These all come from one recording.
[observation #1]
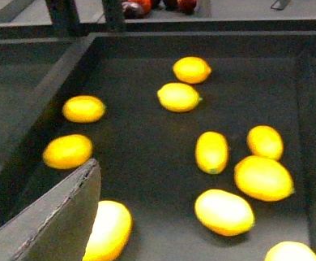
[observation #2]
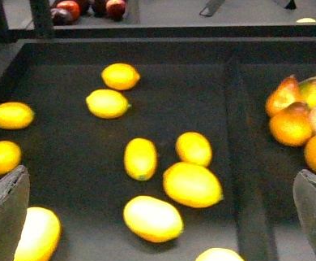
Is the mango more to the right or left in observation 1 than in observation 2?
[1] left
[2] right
2
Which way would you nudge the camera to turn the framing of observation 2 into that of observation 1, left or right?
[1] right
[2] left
2
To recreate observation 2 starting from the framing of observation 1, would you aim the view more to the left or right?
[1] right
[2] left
1
